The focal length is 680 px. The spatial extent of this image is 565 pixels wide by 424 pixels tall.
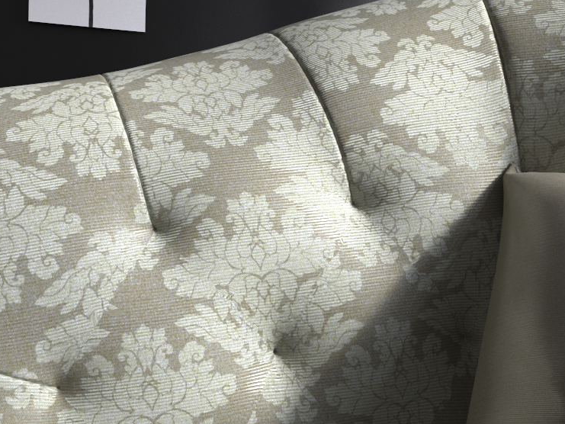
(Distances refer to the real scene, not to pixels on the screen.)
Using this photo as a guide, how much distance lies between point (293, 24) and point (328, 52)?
114 millimetres

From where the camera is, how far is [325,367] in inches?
26.6

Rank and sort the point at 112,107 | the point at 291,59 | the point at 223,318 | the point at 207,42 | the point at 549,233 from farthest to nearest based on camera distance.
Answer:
1. the point at 207,42
2. the point at 291,59
3. the point at 112,107
4. the point at 223,318
5. the point at 549,233

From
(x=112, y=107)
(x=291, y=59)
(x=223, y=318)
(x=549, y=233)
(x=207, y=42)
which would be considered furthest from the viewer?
(x=207, y=42)

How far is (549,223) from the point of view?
1.96 ft

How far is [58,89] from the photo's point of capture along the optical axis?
2.48 ft

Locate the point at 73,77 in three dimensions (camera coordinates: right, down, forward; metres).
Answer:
(-0.75, -0.48, 2.44)

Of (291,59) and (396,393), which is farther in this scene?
(291,59)

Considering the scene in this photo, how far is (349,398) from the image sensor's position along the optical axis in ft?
2.21

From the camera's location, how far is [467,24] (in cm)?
79

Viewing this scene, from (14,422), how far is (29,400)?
23 millimetres

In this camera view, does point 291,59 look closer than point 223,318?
No

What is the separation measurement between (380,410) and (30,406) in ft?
1.11

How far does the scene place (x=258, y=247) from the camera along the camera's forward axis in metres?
0.68

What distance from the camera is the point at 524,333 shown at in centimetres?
52

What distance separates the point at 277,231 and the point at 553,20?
0.39m

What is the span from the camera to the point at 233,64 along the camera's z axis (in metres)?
0.80

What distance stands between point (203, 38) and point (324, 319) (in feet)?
6.81

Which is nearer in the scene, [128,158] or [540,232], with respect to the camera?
[540,232]

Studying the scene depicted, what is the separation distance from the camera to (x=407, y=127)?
2.40 feet

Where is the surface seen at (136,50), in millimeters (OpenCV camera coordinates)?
(-536, -589, 2510)

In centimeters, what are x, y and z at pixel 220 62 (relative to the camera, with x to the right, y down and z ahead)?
(-7, -17, 81)

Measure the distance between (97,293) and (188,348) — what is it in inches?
4.0
